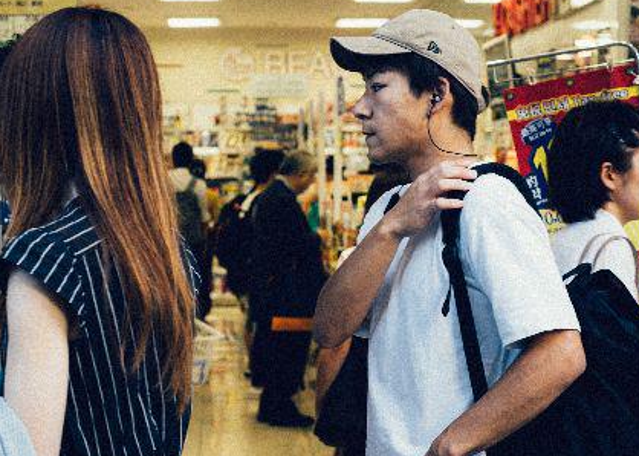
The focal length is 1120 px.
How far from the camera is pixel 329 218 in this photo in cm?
961

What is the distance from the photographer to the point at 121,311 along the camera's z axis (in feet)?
5.14

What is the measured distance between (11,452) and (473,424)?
0.74 m

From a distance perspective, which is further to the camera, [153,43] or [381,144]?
[153,43]

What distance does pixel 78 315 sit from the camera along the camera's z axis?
152cm

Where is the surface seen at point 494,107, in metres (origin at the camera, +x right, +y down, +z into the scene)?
(1.53, -1.05, 9.81)

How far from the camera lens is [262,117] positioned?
17072mm

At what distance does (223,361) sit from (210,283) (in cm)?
80

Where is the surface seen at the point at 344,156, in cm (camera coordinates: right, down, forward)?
(22, -63, 994)

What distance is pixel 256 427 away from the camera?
732 centimetres

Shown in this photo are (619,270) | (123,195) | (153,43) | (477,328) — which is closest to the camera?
(123,195)

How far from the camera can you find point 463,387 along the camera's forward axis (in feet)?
6.18

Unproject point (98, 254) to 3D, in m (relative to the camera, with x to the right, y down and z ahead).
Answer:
(-0.31, 0.04, 1.56)

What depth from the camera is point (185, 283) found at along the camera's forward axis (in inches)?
65.4

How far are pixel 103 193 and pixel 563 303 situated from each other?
0.77 metres

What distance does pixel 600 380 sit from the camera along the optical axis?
7.00 ft

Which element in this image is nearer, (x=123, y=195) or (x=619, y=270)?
(x=123, y=195)

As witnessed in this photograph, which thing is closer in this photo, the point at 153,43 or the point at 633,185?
the point at 633,185

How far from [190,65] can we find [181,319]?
16022 millimetres

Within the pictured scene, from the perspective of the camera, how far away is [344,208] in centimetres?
887

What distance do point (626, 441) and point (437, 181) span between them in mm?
632

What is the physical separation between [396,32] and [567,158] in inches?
47.4

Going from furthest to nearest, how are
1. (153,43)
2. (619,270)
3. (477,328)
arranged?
(153,43), (619,270), (477,328)
